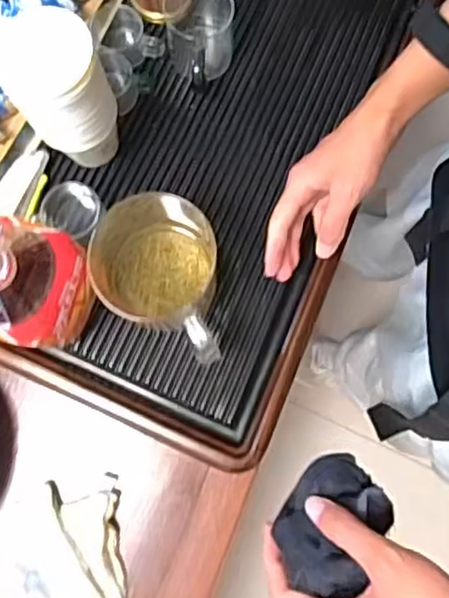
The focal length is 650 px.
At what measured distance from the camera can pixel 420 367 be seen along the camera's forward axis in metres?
0.598

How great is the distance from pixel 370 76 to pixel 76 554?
0.567 m

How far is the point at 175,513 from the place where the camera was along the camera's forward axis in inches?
27.29

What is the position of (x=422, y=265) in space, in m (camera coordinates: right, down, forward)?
(0.186, -0.034, 0.614)

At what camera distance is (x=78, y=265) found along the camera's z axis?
547mm

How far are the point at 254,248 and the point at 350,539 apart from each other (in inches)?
12.08

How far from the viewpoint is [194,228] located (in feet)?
2.074

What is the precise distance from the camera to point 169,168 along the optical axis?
69.2 centimetres

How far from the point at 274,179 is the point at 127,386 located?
0.250m

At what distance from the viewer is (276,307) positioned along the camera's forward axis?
682 mm

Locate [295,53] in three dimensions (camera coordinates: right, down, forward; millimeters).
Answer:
(83, -284, 713)

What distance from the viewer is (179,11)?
2.214 feet

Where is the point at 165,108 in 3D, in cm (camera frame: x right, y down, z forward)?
(-6.6, -21.2, 70.0)

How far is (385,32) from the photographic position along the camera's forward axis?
0.711 m

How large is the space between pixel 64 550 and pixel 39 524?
32 millimetres

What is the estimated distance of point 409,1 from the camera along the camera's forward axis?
2.348 ft

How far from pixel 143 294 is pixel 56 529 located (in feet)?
0.729

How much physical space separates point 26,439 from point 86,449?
5.8 cm
